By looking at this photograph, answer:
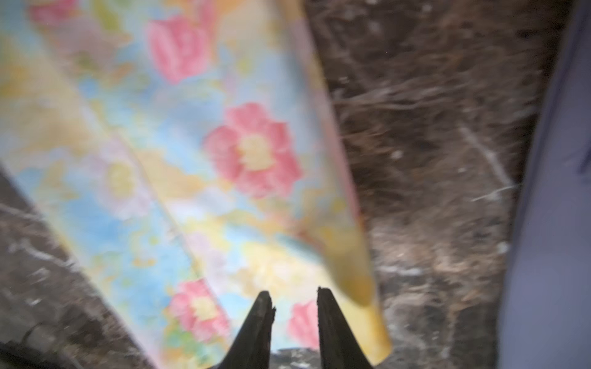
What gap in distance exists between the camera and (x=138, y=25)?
98 millimetres

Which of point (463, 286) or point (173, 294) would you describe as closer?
point (463, 286)

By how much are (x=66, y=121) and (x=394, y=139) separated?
0.183 metres

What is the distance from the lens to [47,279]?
22.7cm

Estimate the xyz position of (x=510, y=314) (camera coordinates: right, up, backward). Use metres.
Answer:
(0.112, -0.063, -0.106)

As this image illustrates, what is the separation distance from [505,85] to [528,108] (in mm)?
13

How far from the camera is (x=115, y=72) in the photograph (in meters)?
0.107

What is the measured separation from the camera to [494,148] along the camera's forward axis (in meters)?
0.091

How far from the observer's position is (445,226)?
10.5 centimetres

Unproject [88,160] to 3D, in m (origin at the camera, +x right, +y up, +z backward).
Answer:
(-0.125, 0.013, -0.126)

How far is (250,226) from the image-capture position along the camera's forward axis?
0.396 feet

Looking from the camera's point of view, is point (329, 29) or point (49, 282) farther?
point (49, 282)

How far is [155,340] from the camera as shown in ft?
0.498

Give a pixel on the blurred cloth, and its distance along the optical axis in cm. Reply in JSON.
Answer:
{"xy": [192, 160], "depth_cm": 11.3}

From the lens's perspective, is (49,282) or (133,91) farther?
(49,282)

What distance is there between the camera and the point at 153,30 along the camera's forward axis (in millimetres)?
97

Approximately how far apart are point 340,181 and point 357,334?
0.081 m

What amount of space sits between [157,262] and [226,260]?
51 mm
